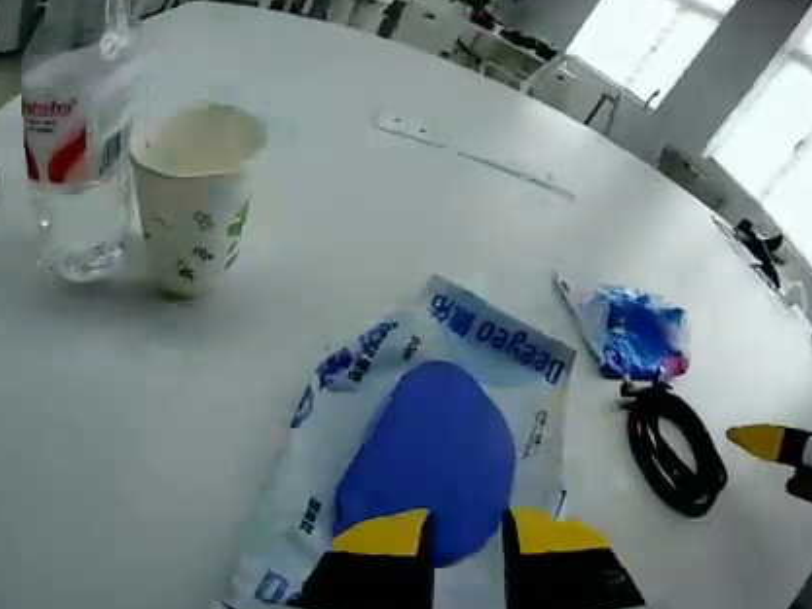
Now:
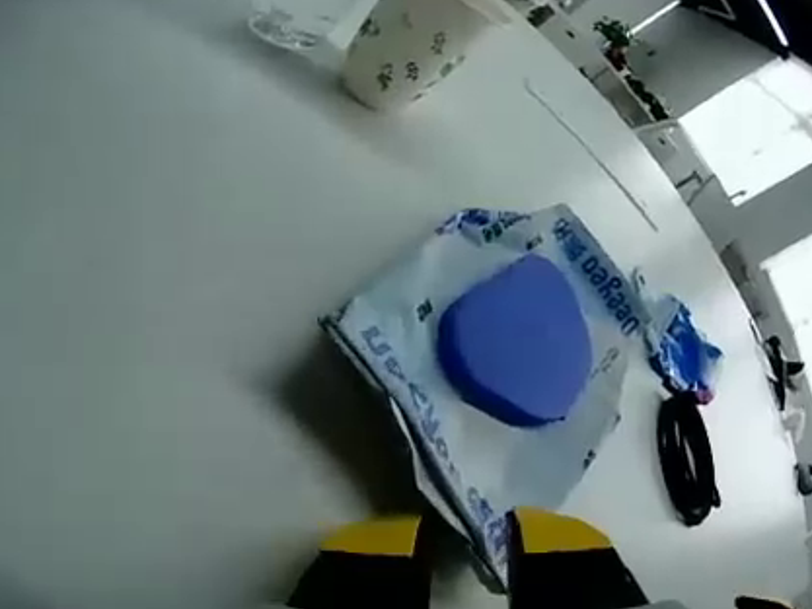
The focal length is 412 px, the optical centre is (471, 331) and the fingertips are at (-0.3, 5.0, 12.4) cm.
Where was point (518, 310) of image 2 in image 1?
[417, 436]
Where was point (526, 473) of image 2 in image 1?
out of view
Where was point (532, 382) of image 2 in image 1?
[455, 506]
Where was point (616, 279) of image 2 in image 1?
[519, 332]
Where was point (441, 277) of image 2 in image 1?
[321, 454]
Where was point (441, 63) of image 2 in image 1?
[223, 230]
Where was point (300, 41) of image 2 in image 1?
[106, 261]
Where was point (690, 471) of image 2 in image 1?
[682, 464]
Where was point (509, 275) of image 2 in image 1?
[394, 405]
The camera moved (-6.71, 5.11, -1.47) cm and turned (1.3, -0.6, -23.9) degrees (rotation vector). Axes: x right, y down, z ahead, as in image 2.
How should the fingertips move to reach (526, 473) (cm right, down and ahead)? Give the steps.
Match in image 1: out of view, so can't triangulate
Depth ~ 15.4 cm
Right of the camera ~ 2.2 cm
Down from the camera ~ 5.6 cm
From the fingertips = (right, down, depth) - fingertips = (2.2, 5.6, 15.4) - (-0.3, 5.0, 12.4) = (2.5, 0.6, 3.0) cm
Would closing now pinch that exact spot? no
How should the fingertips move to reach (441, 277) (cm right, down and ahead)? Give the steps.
Match in image 1: (321, 454)
Lens distortion: too large to triangulate
Depth ~ 16.7 cm
Right of the camera = (x - centre x) * depth / focal length = (441 - 471) * 16.7 / 412 = -1.2 cm
Down from the camera = (y - centre y) * depth / focal length = (277 - 331) * 16.7 / 412 = -2.2 cm
From the fingertips = (right, down, depth) - fingertips = (-1.2, -2.2, 16.7) - (-0.3, 5.0, 12.4) = (-0.9, -7.2, 4.3) cm
Would closing now pinch that exact spot? no
